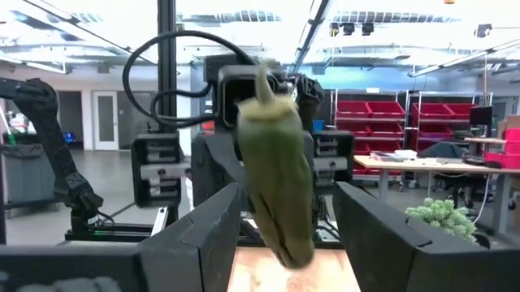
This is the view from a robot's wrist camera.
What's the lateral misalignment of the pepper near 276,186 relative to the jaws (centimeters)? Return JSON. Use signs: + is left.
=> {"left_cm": 0.4}
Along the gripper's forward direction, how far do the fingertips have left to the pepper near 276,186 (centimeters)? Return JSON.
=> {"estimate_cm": 0.5}
